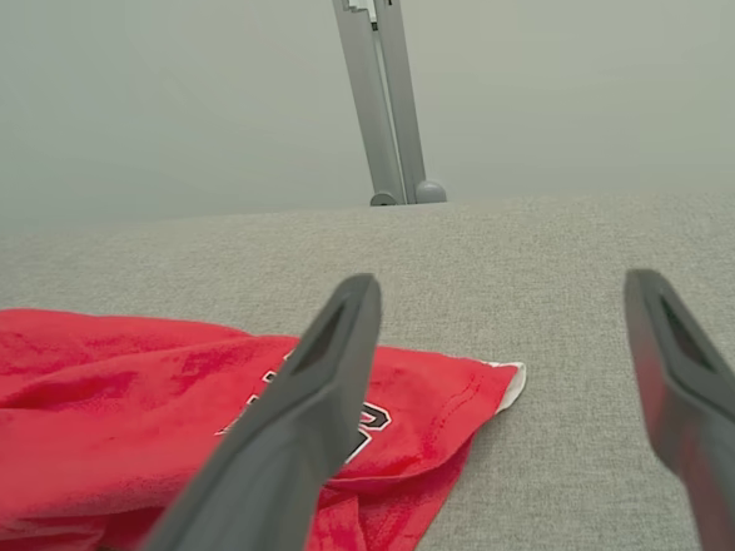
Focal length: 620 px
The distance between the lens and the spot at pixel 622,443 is 26 cm.
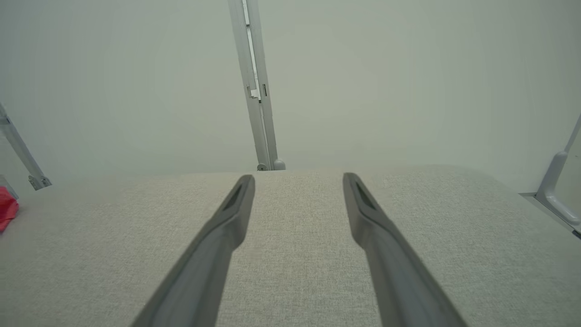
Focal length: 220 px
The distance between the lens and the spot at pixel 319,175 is 45 cm.
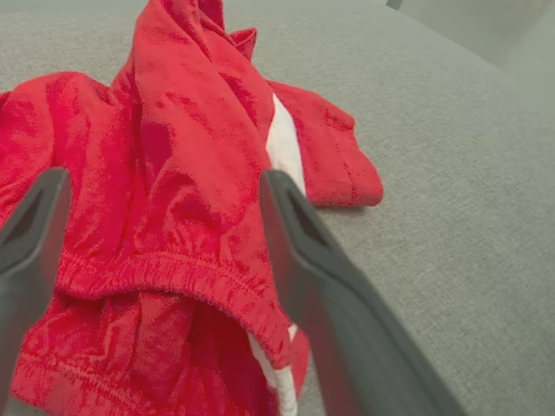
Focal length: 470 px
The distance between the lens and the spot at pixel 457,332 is 27 cm.
